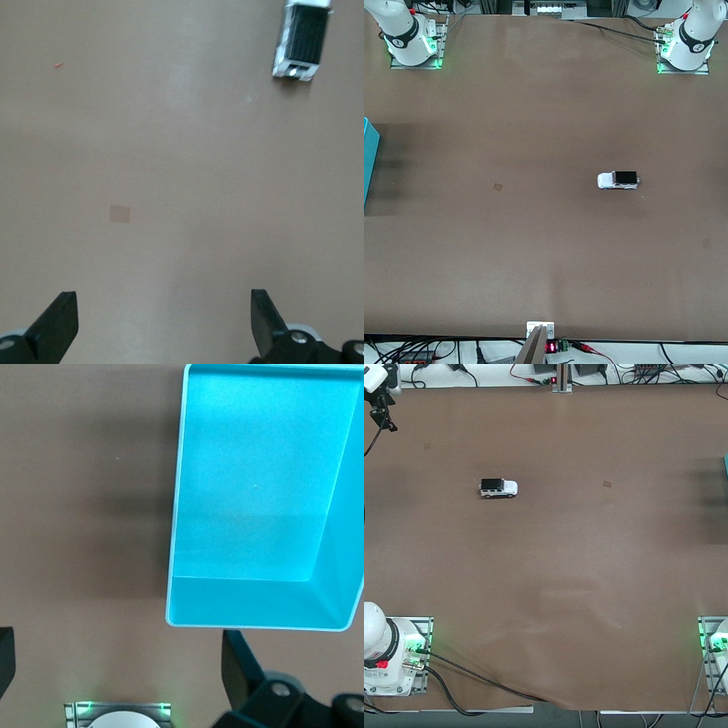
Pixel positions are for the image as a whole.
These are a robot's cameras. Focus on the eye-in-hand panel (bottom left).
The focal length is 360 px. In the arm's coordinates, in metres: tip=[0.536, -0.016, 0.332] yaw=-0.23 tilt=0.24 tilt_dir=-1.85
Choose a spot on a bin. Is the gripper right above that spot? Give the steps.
Bin: at (266, 491)
Where the gripper would land: (136, 467)
Error right in the image: about 0.179 m
Error up in the image: about -0.036 m
Image right, in the arm's axes = (cos(yaw), sin(yaw)) = (cos(-0.23), sin(-0.23)) = (0.974, -0.228)
Image up, in the arm's axes = (-sin(yaw), cos(yaw)) = (0.228, 0.974)
Move = error right * image right + error up * image up = 0.179 * (0.974, -0.228) + (-0.036) * (0.228, 0.974) = (0.166, -0.076) m
Target = tip + move = (0.536, -0.016) + (0.166, -0.076) = (0.702, -0.092) m
Length of the move = sqrt(0.166^2 + (-0.076)^2) = 0.183 m
Lined up (within 0.02 m)? 0.183 >= 0.02, so no
